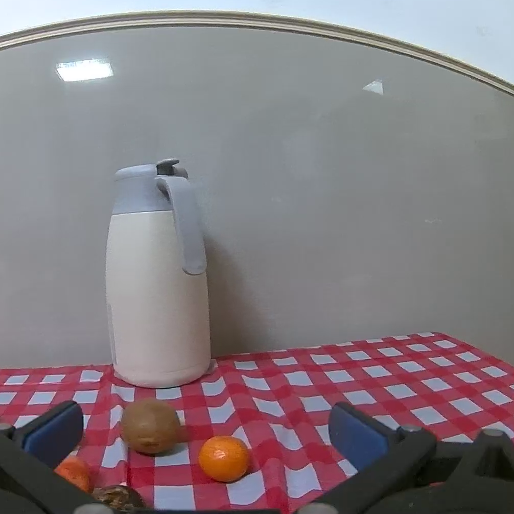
Question: Can you tell me whether the white thermos jug seen at <161, 285> or the kiwi seen at <150, 426> is smaller in real life?
Answer: The kiwi.

Question: For the orange seen at <225, 458> to reach the location of the white thermos jug seen at <161, 285>, what distances along the camera's left/right, up/down and forward/back are needed? No need to be exact.
Answer: Left 6 cm, up 13 cm and forward 15 cm.

Question: Answer up or down. In the frame, which way is the kiwi seen at <150, 426> from the white thermos jug seen at <161, 285>?
Answer: Down.

Question: Is the orange seen at <225, 458> narrow enough for the fingers, given they open to 2 cm?
Answer: No.

